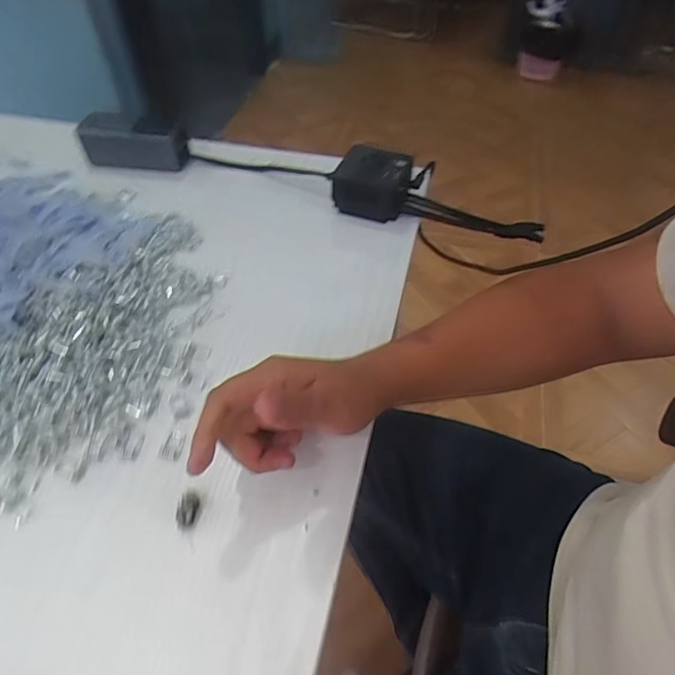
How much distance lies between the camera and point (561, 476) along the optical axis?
0.536 meters

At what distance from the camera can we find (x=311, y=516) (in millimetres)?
361

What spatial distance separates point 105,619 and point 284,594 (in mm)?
113

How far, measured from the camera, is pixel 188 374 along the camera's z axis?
0.439m

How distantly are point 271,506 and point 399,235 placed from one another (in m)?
0.354

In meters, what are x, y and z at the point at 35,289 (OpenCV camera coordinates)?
(-0.287, -0.045, 0.474)

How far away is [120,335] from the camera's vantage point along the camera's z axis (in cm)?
45.5

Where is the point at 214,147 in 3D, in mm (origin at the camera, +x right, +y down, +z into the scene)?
(-165, -255, 670)

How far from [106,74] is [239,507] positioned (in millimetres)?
1554

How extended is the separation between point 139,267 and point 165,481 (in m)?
0.242

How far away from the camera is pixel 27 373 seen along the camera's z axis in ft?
1.384

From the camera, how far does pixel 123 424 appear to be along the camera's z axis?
15.99 inches

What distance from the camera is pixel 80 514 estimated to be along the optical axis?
0.361 m

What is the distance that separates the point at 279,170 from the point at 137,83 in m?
1.197

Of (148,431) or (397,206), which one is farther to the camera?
(397,206)

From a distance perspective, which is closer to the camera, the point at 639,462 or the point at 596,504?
the point at 596,504

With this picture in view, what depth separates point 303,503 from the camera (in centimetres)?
36.7

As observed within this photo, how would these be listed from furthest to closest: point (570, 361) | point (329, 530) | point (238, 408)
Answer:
1. point (570, 361)
2. point (329, 530)
3. point (238, 408)

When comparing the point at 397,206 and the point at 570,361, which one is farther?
the point at 397,206

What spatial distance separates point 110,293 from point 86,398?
0.115 meters

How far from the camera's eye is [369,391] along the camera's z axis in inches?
14.02

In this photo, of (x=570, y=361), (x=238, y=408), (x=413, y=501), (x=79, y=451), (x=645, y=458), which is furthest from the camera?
(x=645, y=458)

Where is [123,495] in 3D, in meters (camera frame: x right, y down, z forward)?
(-0.160, 0.118, 0.374)
